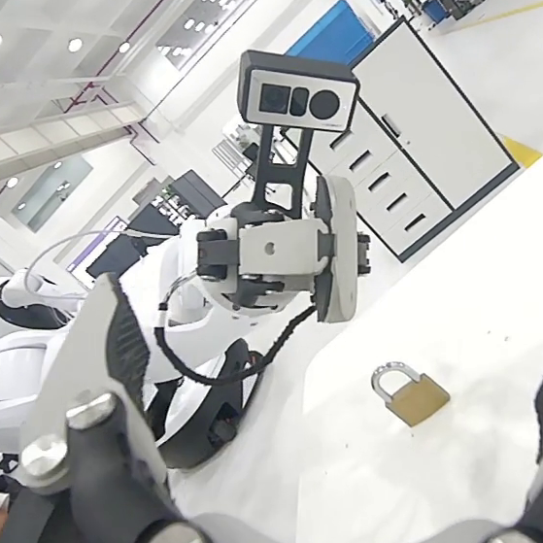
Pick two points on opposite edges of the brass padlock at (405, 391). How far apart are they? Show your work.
True size ≈ 3.9 cm
Edge pixels: (390, 409), (421, 374)
Size in the image = sqrt((421 - 390)^2 + (409 - 374)^2) = 47 px
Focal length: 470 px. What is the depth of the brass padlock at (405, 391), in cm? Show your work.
Depth = focal length * true size / size in the image = 470 * 3.9 / 47 = 39.0 cm
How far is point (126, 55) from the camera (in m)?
5.92
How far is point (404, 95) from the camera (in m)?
2.00
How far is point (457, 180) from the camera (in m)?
2.14
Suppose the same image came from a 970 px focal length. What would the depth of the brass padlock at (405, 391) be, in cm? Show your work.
Depth = focal length * true size / size in the image = 970 * 3.9 / 47 = 80.5 cm
